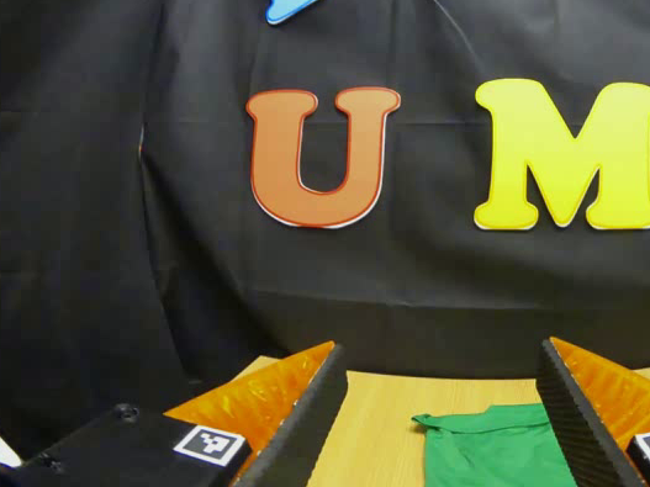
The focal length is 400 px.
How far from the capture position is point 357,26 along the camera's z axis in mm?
623

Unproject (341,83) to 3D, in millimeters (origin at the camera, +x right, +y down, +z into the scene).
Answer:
(15, -321, 654)

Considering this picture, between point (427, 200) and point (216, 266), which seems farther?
point (216, 266)

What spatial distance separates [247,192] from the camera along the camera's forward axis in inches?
29.66

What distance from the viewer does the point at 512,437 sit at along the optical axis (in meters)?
0.47

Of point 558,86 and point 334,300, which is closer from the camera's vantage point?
point 558,86

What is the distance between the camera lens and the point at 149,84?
2.400ft

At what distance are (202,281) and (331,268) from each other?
11.53 inches

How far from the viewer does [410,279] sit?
26.55 inches

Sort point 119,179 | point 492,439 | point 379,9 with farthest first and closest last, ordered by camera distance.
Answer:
1. point 119,179
2. point 379,9
3. point 492,439

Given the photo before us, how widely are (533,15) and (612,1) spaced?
17.1 cm

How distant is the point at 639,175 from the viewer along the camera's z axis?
1.603 feet

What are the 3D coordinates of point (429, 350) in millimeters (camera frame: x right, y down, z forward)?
(181, 230, 691)

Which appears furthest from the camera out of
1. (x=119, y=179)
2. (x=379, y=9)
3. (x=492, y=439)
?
(x=119, y=179)

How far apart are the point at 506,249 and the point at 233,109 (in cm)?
59.2

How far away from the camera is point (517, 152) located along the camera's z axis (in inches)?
22.28

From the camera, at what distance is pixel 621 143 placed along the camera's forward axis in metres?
0.49

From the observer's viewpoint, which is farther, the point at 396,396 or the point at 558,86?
the point at 396,396

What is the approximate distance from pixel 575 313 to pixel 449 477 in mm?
389

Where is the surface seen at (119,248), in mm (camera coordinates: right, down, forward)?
(-418, 27, 713)

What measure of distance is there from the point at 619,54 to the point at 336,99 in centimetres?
52.6

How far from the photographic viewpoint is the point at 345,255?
70.7 centimetres

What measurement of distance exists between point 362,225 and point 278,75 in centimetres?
35.9
